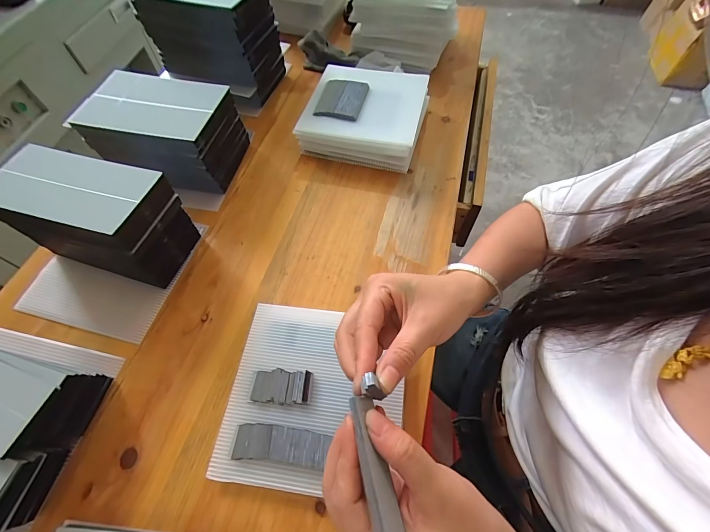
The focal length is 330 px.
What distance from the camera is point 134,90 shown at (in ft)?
1.349

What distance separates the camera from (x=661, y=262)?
209 mm

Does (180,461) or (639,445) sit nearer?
(639,445)

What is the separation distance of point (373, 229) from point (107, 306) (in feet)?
1.053

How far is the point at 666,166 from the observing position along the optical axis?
0.815 ft

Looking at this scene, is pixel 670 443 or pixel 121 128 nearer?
pixel 670 443

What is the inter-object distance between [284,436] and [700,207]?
1.124 feet

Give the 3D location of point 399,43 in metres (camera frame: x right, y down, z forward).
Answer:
(0.076, -0.378, 0.560)

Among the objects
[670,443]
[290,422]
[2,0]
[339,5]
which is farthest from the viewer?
[2,0]

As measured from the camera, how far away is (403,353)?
0.219 m

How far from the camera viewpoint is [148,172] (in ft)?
1.078

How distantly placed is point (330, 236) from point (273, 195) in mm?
110

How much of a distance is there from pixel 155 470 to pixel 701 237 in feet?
1.447

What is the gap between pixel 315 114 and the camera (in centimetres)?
45.6

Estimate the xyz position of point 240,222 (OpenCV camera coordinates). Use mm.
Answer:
(-148, -56, 425)

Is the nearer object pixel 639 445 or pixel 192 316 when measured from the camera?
pixel 639 445

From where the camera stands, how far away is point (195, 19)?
440 mm

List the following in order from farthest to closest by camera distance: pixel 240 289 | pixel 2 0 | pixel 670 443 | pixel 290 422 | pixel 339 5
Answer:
pixel 2 0
pixel 339 5
pixel 240 289
pixel 290 422
pixel 670 443

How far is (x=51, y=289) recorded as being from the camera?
0.378m

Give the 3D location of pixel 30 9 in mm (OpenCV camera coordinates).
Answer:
(-814, -645, 827)

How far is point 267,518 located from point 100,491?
14.8cm

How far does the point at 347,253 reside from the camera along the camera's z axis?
40.5 centimetres

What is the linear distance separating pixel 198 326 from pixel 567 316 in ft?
1.159
